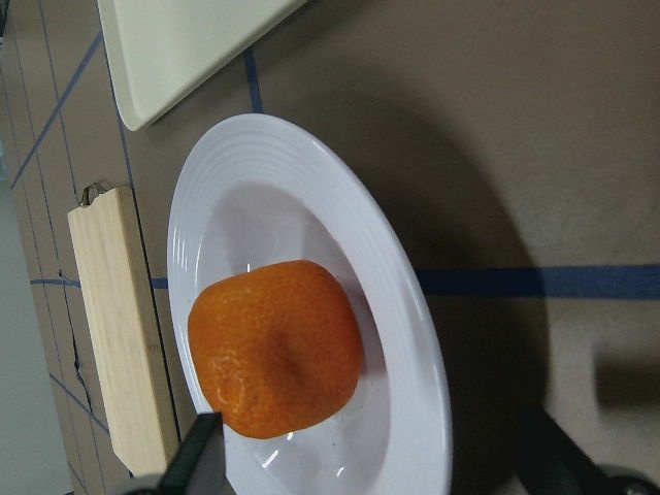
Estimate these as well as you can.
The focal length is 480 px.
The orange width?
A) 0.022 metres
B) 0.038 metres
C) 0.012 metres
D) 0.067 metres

D

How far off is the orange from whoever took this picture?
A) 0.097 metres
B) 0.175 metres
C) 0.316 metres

B

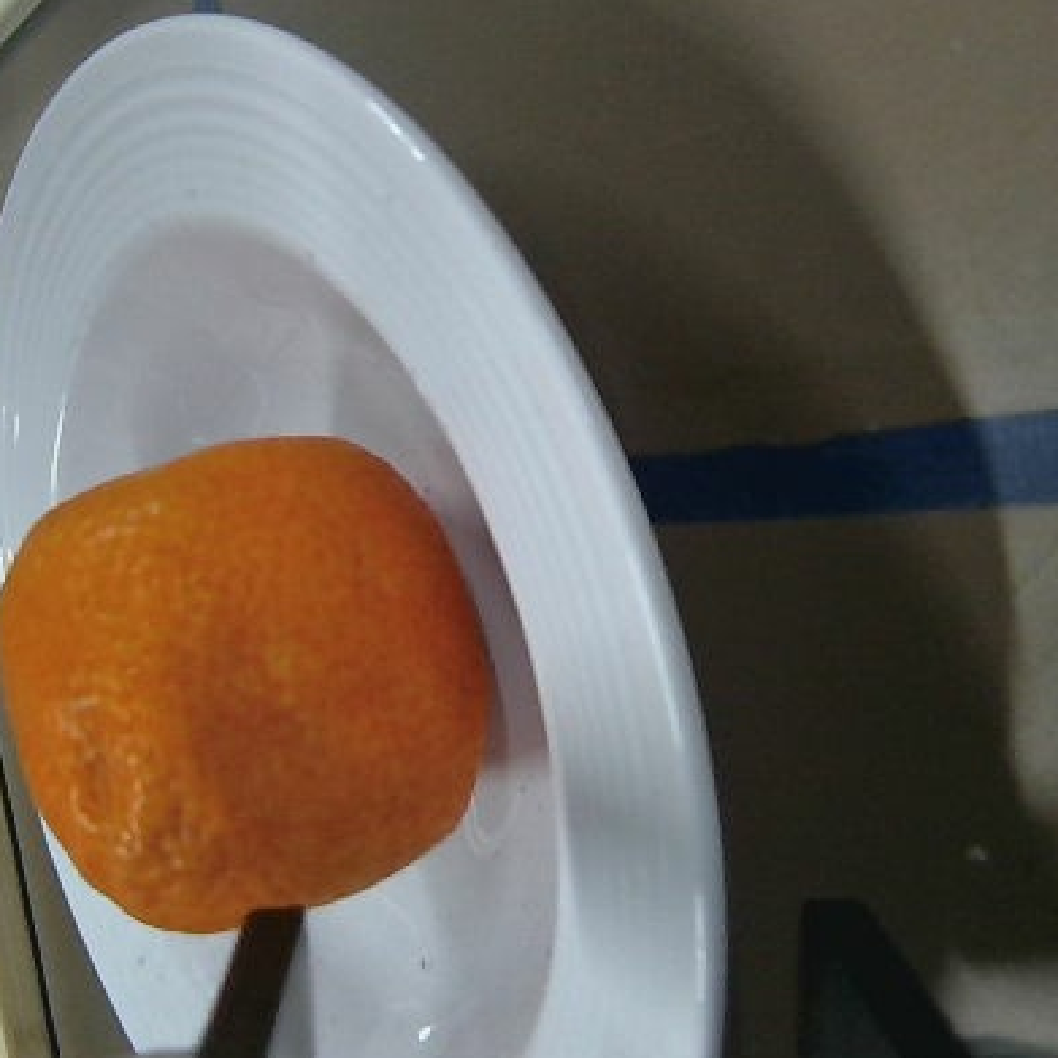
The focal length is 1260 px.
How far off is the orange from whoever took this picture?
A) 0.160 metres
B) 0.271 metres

A

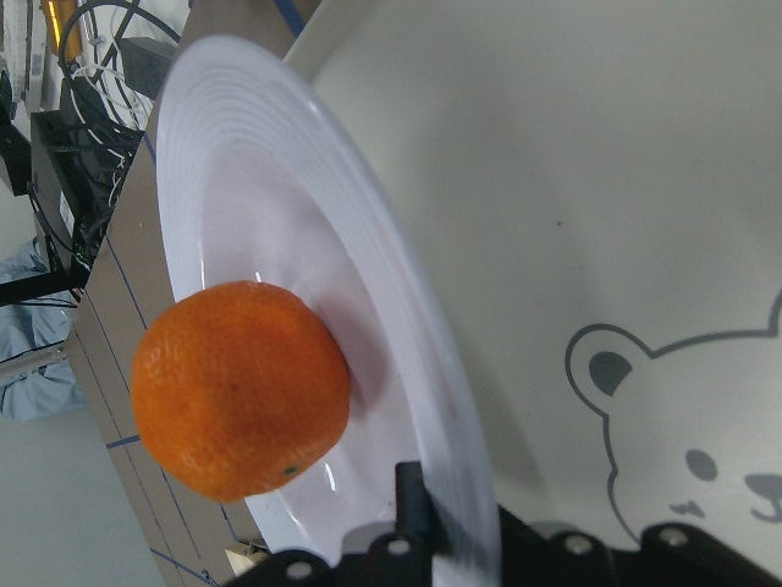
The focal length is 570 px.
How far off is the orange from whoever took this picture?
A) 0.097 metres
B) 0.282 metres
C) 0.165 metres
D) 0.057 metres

C

